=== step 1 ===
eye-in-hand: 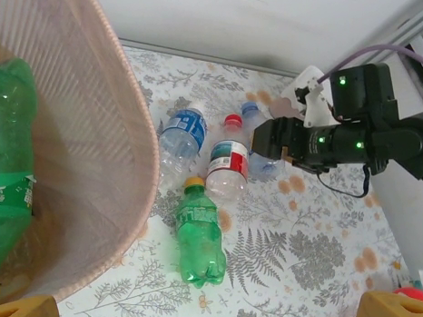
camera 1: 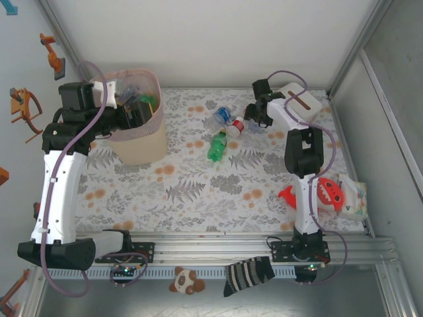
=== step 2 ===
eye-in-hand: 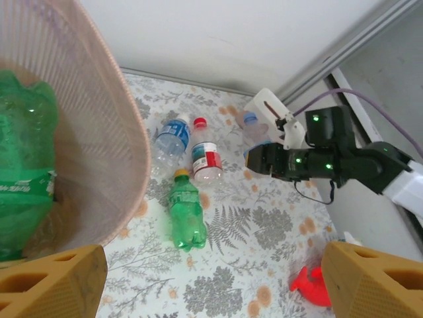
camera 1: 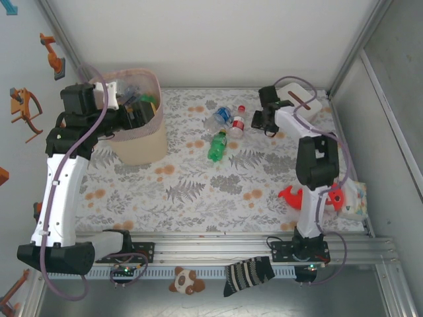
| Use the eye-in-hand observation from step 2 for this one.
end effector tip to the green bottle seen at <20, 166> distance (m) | 0.164 |
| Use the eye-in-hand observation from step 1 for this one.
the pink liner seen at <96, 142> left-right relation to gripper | left |
